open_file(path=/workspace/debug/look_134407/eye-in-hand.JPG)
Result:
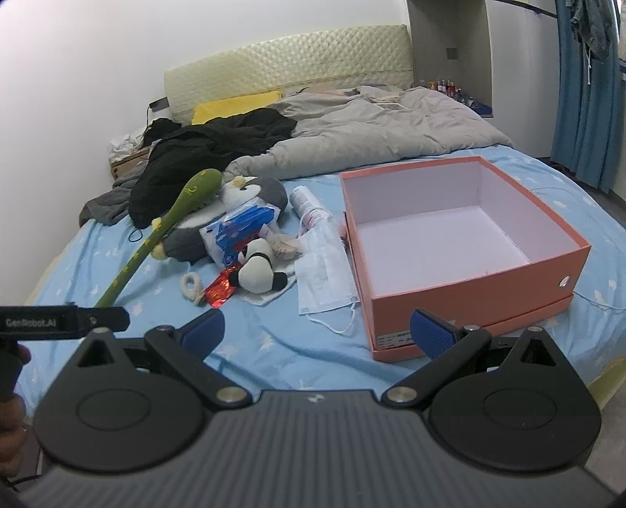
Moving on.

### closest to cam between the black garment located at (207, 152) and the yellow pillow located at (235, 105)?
the black garment

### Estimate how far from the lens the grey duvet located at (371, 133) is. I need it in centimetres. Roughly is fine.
around 80 cm

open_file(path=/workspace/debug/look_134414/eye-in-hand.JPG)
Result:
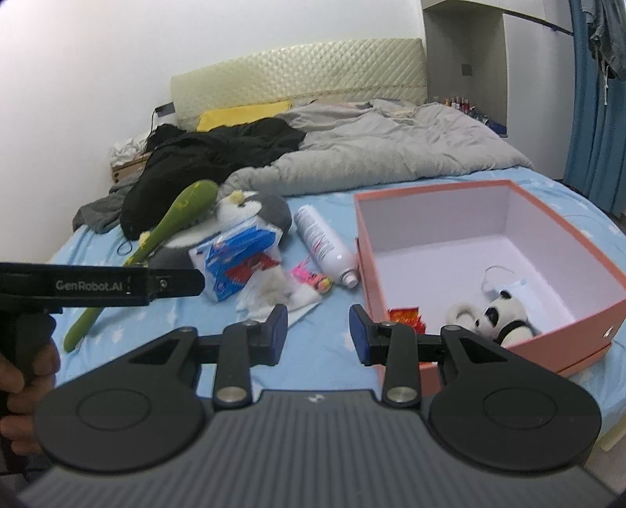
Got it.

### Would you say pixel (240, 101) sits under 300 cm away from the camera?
yes

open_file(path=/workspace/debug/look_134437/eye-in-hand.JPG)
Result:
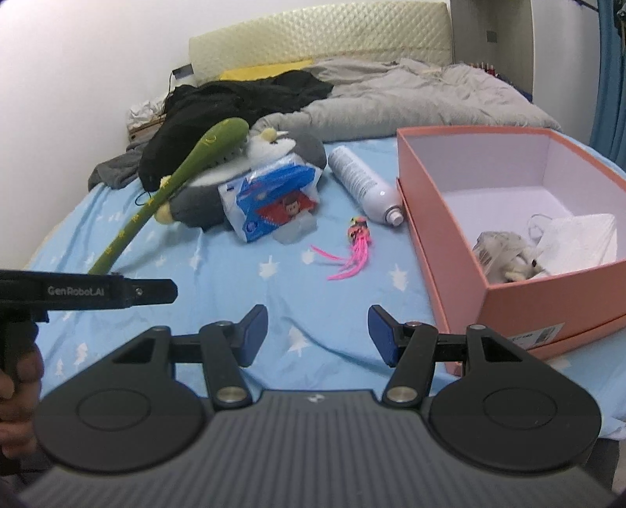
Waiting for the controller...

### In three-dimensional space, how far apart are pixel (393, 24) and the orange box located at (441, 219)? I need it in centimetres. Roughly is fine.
around 188 cm

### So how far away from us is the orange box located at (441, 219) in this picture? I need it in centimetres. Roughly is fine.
around 24 cm

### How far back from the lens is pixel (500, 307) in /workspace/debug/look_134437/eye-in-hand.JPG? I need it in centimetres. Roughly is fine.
around 15 cm

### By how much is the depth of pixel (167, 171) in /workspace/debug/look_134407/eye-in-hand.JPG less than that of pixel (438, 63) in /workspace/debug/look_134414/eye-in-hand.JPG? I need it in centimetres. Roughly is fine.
93 cm

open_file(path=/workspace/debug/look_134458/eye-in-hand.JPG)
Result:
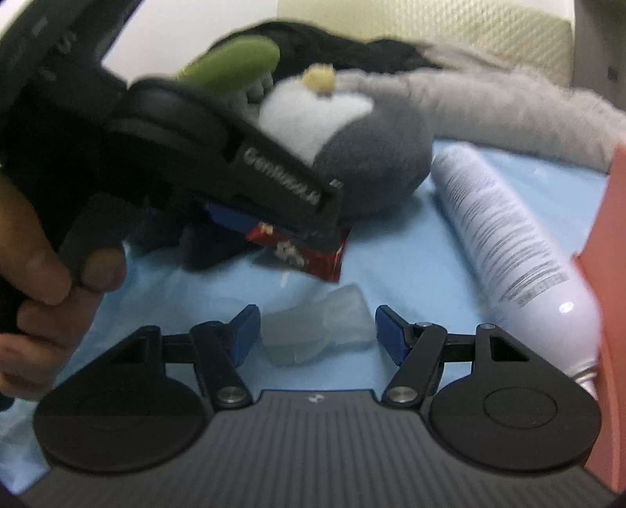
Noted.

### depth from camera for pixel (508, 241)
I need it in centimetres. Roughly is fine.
around 15 cm

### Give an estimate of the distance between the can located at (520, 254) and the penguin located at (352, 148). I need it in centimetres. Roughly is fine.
around 13 cm

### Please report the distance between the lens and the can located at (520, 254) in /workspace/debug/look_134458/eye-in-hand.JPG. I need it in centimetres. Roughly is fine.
around 14 cm

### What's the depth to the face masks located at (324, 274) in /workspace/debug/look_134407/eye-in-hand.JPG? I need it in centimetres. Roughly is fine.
around 47 cm

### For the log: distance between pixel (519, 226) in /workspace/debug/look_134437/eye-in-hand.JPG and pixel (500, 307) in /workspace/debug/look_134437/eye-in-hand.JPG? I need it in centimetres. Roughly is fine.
around 29 cm

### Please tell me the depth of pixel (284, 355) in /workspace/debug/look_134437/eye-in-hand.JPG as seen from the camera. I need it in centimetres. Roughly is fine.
around 27 cm

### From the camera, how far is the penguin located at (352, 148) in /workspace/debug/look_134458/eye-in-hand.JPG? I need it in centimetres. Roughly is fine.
around 19 cm

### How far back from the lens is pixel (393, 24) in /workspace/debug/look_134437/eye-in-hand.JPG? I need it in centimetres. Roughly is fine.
around 145 cm

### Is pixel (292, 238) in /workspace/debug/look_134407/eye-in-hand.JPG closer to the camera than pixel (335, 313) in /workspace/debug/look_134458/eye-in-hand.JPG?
no

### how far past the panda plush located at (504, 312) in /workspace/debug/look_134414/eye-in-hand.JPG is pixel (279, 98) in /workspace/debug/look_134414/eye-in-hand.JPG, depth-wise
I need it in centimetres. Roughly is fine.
around 151 cm

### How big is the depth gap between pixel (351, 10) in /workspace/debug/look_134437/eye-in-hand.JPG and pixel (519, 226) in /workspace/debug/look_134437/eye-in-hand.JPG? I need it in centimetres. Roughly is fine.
around 106 cm

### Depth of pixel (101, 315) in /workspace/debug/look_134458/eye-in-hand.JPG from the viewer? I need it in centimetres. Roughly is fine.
around 16 cm

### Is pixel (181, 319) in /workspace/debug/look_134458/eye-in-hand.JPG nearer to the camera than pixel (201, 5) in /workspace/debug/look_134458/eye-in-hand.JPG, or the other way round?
pixel (181, 319) in /workspace/debug/look_134458/eye-in-hand.JPG

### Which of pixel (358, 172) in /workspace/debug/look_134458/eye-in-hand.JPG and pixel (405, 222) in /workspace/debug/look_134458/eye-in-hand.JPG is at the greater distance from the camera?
pixel (405, 222) in /workspace/debug/look_134458/eye-in-hand.JPG

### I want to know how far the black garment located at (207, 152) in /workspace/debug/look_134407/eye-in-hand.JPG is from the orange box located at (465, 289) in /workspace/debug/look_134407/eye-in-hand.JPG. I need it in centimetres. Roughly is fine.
around 75 cm

